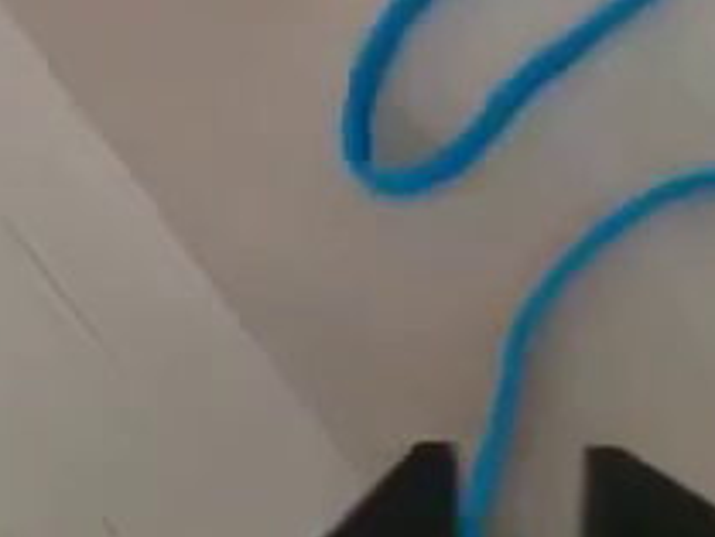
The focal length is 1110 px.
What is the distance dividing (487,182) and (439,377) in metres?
0.03

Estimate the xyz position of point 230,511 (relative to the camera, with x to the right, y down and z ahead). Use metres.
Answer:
(-0.018, 0.034, 0.157)

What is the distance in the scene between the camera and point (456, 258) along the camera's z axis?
0.492ft

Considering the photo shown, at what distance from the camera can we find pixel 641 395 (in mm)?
147

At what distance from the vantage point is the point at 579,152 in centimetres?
14.7

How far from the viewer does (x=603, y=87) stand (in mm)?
146

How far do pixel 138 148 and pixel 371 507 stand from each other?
0.08 meters

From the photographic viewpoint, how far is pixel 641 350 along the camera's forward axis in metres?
0.15

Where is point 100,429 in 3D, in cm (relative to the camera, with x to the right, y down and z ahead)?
(-3.6, 2.3, 15.9)

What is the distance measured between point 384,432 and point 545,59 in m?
0.06

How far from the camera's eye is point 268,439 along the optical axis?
6.11 inches

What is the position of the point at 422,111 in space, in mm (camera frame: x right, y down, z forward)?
(9, -21, 150)

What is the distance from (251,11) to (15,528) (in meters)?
0.08

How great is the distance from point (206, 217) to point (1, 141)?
1.23 inches

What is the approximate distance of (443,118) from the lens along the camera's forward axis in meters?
0.15

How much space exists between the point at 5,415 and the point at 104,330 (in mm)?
20

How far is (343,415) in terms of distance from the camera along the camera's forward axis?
0.15 metres

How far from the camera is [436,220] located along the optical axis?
0.492 ft
